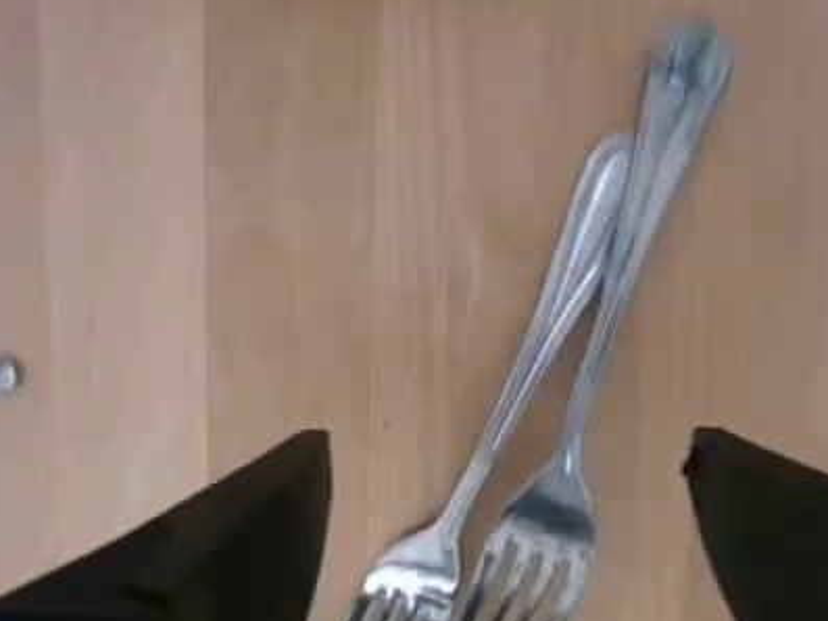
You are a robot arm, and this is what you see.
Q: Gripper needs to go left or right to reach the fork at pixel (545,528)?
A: Right
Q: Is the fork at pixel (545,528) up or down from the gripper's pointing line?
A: Down
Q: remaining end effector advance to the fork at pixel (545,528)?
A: 6.9 centimetres
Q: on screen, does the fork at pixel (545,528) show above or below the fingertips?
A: Below
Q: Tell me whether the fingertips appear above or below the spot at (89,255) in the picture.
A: Below
